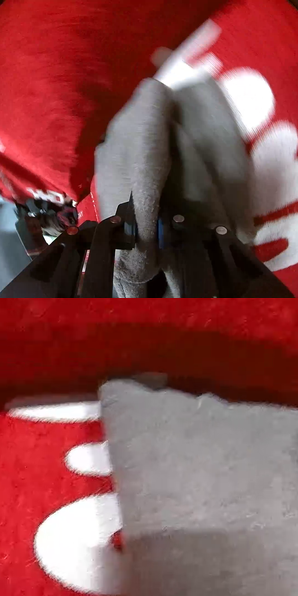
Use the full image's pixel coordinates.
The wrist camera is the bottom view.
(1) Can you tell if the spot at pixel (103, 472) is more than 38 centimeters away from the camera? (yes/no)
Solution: no
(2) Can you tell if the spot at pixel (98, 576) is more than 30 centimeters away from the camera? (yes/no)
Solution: no
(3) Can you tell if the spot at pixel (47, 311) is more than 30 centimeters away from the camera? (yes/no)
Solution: no
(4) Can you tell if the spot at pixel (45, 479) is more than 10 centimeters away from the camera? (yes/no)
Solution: yes
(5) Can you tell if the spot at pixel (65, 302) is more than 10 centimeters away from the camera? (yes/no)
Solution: yes
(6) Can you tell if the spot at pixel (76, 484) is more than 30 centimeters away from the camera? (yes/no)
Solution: no
